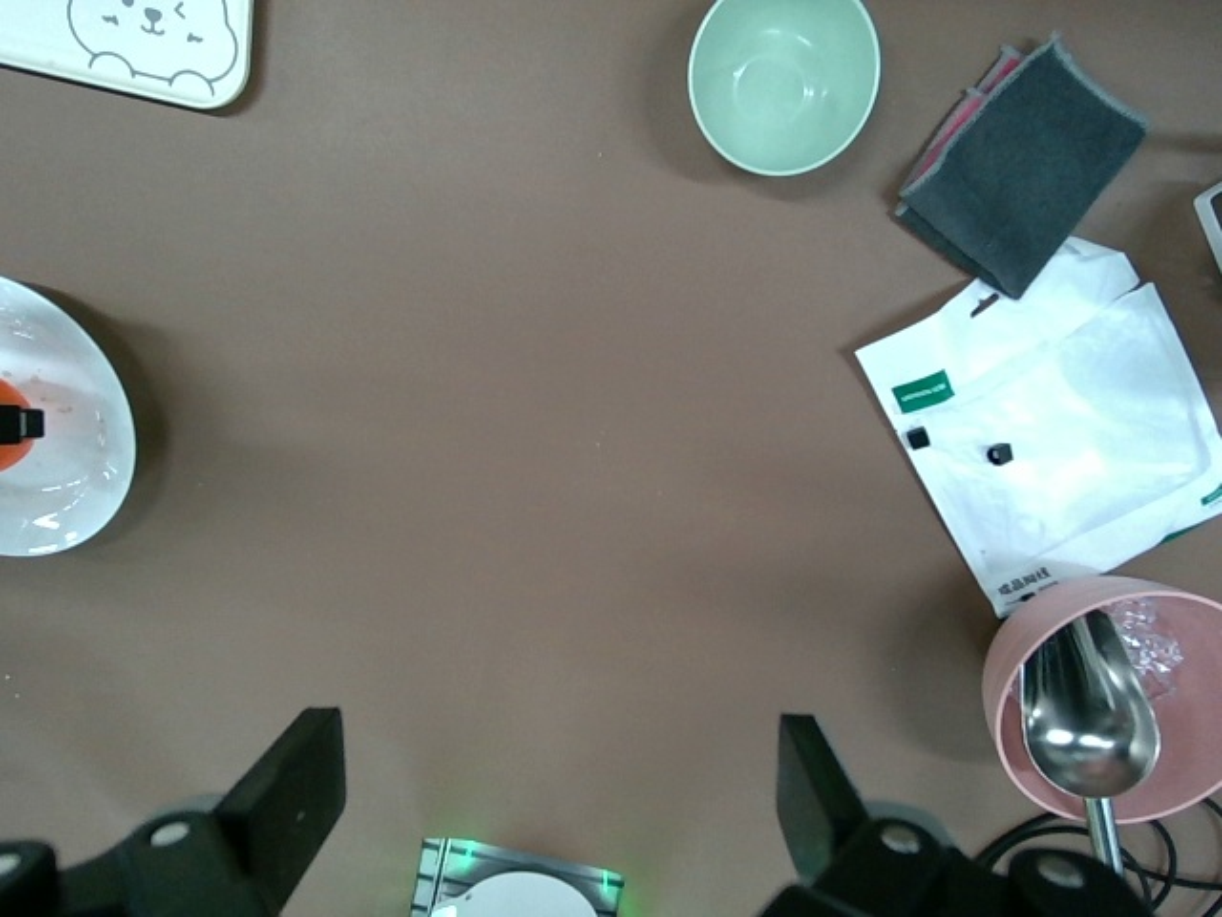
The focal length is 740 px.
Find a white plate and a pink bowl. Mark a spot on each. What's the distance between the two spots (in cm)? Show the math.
White plate: pixel (69, 486), depth ≈ 59.3 cm
Pink bowl: pixel (1186, 774), depth ≈ 57.7 cm
Gap across the image ≈ 92.0 cm
Depth gap = 59.3 − 57.7 = 1.6 cm
Total distance = √(gap across the image² + depth gap²) = √(92.0² + 1.6²) = 92.0 cm
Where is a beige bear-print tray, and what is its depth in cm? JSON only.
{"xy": [180, 52], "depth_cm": 51.2}
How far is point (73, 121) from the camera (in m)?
0.529
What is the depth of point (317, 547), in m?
0.617
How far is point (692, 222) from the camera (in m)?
0.538
